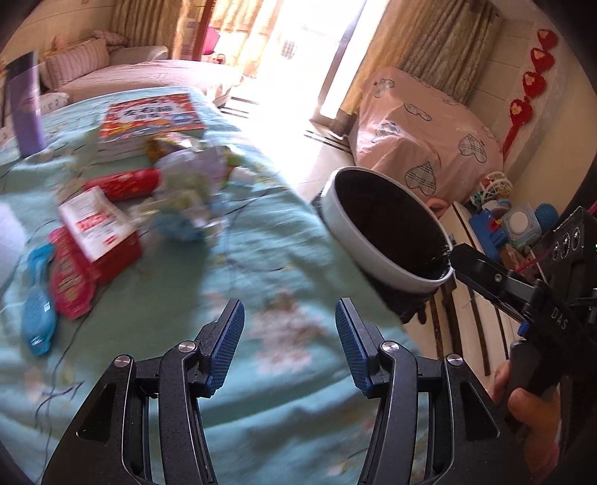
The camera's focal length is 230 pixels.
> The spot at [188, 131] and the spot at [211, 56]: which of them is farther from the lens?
Farther: the spot at [211, 56]
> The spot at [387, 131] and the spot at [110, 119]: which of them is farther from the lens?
Farther: the spot at [387, 131]
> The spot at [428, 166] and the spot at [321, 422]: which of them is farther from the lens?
Farther: the spot at [428, 166]
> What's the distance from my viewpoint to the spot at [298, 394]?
It's about 13.4 centimetres away.
